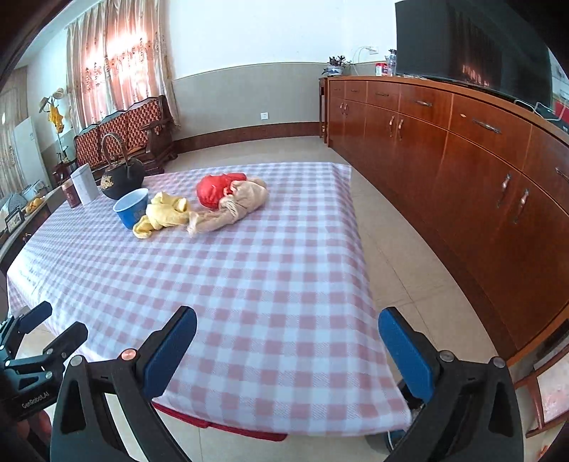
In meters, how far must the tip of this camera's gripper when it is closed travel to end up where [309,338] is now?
0.08

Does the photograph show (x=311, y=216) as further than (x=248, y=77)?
No

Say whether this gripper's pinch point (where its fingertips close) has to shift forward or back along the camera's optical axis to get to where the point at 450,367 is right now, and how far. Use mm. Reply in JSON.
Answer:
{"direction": "back", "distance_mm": 76}

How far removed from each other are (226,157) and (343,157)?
1.14 metres

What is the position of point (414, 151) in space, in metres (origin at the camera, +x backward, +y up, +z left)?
(-0.883, 0.468, -0.637)

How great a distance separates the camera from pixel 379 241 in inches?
38.13

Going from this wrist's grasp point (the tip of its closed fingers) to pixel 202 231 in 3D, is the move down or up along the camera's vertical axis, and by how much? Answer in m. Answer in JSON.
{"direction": "up", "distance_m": 0.055}

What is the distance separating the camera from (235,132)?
2.35 meters

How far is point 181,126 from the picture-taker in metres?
2.17

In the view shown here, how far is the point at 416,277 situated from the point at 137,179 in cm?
105.1

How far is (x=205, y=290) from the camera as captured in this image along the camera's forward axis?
0.24 m

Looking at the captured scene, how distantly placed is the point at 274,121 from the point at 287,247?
254.8 centimetres

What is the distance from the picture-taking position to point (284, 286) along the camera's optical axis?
23.6 cm

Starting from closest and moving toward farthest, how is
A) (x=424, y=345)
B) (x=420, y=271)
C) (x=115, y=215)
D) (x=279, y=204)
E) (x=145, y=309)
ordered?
(x=424, y=345) → (x=145, y=309) → (x=279, y=204) → (x=115, y=215) → (x=420, y=271)

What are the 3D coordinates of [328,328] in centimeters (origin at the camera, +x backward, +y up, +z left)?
(-19.4, -7.9, -3.9)

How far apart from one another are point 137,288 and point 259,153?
2.03 m

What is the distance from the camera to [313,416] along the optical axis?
132 millimetres

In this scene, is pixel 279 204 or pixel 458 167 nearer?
pixel 279 204

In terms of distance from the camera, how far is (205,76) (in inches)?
71.43

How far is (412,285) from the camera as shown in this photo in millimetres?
763

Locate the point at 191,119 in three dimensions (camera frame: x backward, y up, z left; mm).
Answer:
(-2145, 1523, 1159)

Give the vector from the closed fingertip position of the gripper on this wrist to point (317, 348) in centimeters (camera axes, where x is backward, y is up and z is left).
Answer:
(-5.0, -5.6, -2.6)

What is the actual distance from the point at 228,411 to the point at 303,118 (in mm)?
2798

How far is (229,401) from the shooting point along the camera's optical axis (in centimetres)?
14.4

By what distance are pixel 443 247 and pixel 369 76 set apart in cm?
113.9

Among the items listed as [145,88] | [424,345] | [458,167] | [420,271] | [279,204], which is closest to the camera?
[424,345]

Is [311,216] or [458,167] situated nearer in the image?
[311,216]
